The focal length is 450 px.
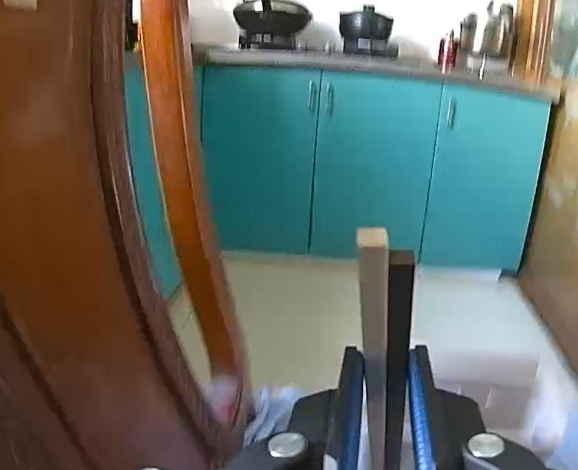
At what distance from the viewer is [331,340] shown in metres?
1.310

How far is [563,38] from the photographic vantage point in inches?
53.80

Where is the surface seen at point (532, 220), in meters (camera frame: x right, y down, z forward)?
(0.946, -0.064, 1.580)

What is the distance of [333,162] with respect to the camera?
5.135 ft

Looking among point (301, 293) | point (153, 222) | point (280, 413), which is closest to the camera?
point (280, 413)

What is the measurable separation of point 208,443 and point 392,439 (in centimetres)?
22.1

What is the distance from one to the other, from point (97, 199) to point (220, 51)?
1.393 meters

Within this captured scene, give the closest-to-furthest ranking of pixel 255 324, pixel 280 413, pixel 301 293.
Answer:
pixel 280 413
pixel 255 324
pixel 301 293

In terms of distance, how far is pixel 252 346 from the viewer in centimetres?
127.2

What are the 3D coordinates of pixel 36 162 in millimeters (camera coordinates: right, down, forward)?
(-109, -31, 168)

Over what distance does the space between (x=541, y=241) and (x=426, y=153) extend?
0.553m

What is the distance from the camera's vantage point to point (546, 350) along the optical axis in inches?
48.82

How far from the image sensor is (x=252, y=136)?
5.101 feet

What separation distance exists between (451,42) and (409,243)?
90.3 centimetres

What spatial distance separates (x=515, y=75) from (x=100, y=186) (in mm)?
1954

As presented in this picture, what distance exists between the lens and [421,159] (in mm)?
1526

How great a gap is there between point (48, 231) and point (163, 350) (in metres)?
0.110

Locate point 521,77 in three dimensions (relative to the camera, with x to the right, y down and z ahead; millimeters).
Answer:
(973, -701, 1676)

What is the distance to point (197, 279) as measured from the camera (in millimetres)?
359

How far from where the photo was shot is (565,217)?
1312 mm

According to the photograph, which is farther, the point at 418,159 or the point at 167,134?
the point at 418,159

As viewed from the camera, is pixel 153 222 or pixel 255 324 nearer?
pixel 153 222

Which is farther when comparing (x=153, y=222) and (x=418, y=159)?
(x=418, y=159)
